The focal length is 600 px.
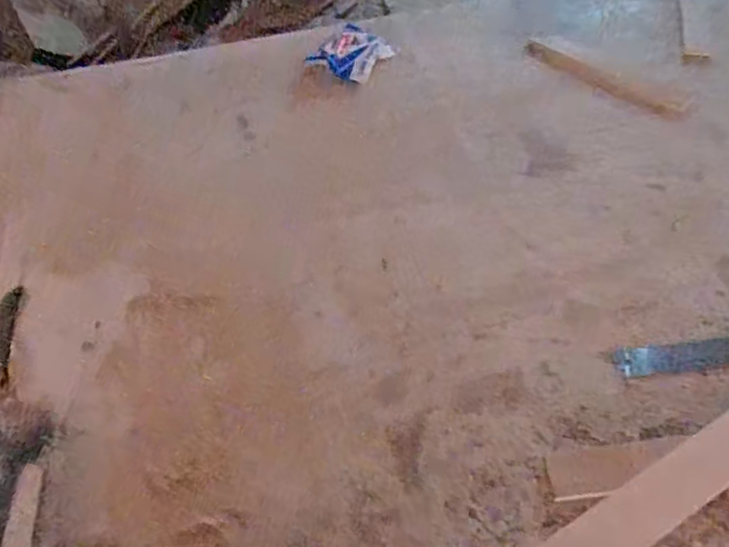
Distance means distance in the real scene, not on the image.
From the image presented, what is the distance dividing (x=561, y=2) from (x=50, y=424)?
1.24 meters

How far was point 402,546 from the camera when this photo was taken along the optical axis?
0.63m

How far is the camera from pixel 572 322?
0.80m

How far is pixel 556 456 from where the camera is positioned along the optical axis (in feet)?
2.23

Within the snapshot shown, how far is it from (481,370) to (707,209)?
1.476 ft

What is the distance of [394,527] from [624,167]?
2.214 feet

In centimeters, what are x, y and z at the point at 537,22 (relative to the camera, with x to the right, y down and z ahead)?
(35.9, -51.9, 123.4)

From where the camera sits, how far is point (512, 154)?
3.339 ft

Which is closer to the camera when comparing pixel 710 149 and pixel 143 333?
pixel 143 333

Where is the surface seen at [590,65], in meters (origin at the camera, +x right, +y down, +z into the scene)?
(0.429, -0.396, 1.134)

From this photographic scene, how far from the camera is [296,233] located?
939 millimetres

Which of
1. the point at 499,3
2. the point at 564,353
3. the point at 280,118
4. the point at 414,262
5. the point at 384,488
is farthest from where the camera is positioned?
the point at 499,3

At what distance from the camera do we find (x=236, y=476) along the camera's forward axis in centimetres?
70.3

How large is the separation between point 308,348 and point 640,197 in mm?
567

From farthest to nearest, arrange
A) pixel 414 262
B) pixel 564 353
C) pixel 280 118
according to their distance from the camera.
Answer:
pixel 280 118, pixel 414 262, pixel 564 353

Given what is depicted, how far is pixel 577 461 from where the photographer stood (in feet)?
2.21

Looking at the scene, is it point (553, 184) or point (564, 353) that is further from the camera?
point (553, 184)

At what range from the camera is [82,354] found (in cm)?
80.3

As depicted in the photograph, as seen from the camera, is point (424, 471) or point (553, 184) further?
point (553, 184)

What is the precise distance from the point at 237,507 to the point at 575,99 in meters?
0.88

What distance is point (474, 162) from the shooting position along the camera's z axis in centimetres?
101.5

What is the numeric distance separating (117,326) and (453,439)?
19.10 inches

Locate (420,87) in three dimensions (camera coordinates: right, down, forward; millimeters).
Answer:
(106, -352, 1126)
